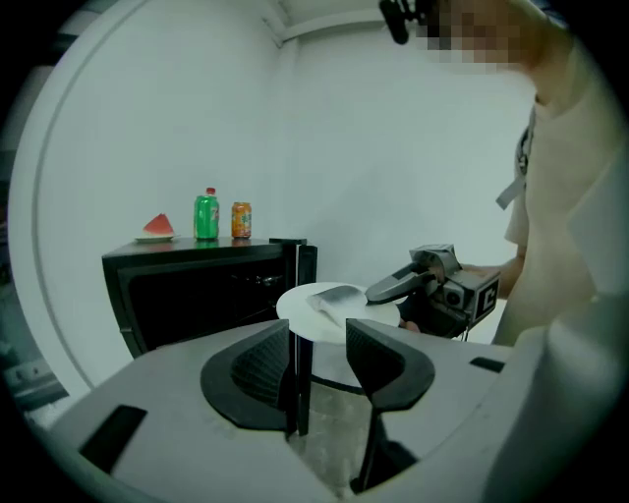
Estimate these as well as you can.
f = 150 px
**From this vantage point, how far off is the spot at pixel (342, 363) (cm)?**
Depth: 77.9 centimeters.

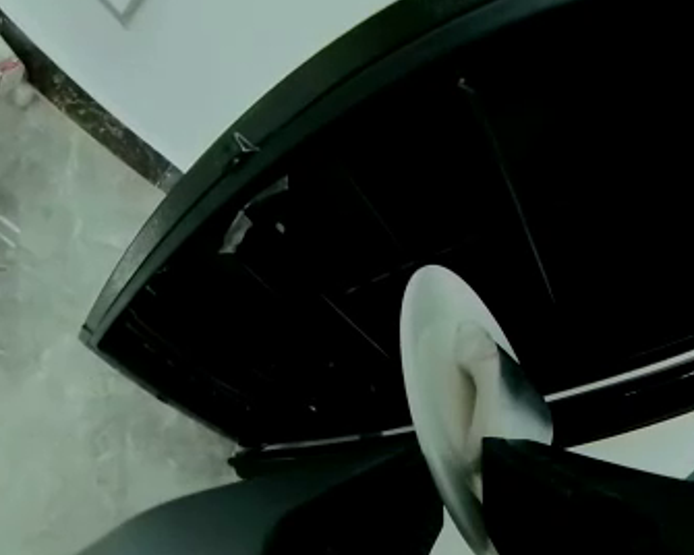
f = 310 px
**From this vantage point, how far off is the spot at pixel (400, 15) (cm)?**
Depth: 12.4 centimeters.

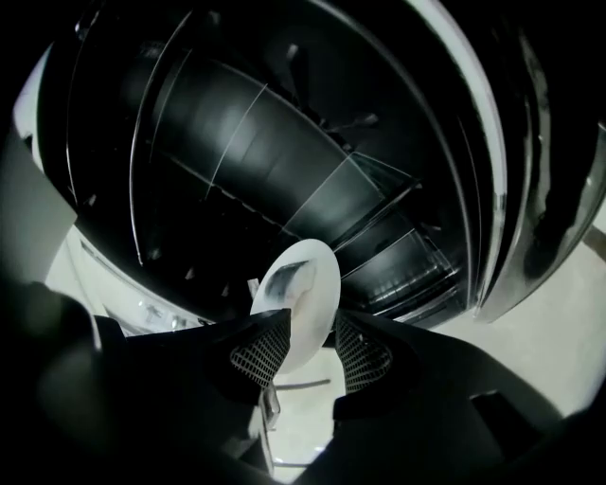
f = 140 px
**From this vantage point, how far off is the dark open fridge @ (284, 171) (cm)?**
Depth: 32.8 centimeters.

